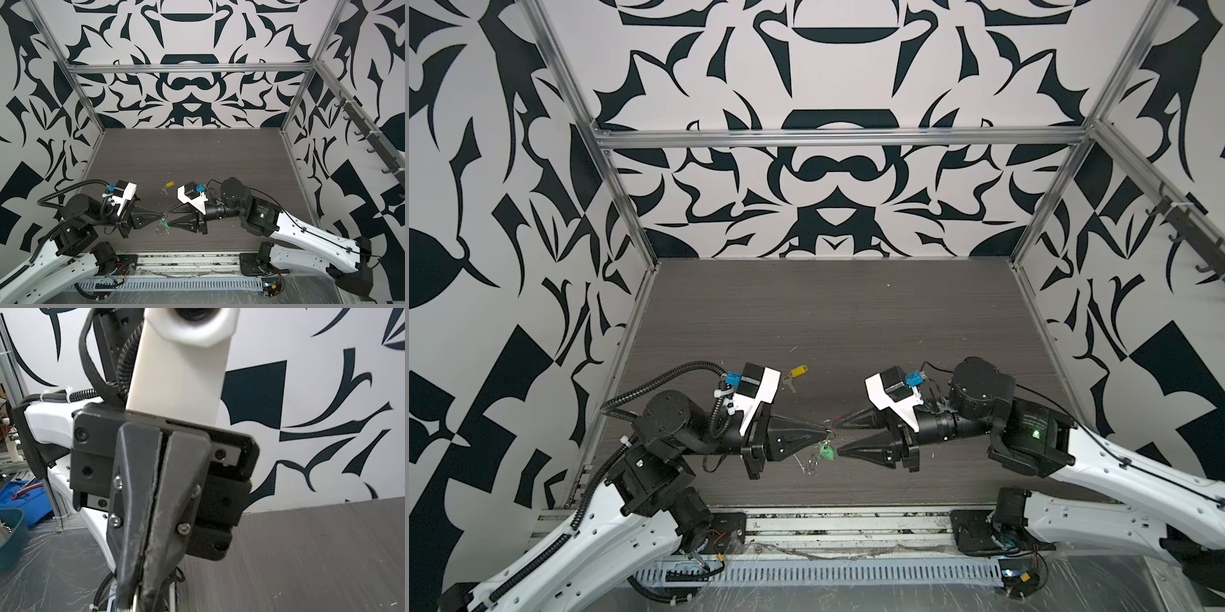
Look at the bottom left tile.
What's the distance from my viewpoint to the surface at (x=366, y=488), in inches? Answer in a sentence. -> From the viewpoint of this photo, the surface at (x=366, y=488) is 31.9 in away.
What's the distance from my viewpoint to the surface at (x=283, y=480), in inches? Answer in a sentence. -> From the viewpoint of this photo, the surface at (x=283, y=480) is 30.5 in away.
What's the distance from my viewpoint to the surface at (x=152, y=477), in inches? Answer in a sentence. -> From the viewpoint of this photo, the surface at (x=152, y=477) is 4.7 in away.
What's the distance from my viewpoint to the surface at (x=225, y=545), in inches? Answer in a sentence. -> From the viewpoint of this photo, the surface at (x=225, y=545) is 6.9 in away.
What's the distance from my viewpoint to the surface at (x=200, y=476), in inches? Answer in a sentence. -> From the viewpoint of this photo, the surface at (x=200, y=476) is 5.1 in away.
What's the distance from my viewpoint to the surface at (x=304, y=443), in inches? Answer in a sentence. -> From the viewpoint of this photo, the surface at (x=304, y=443) is 29.1 in away.
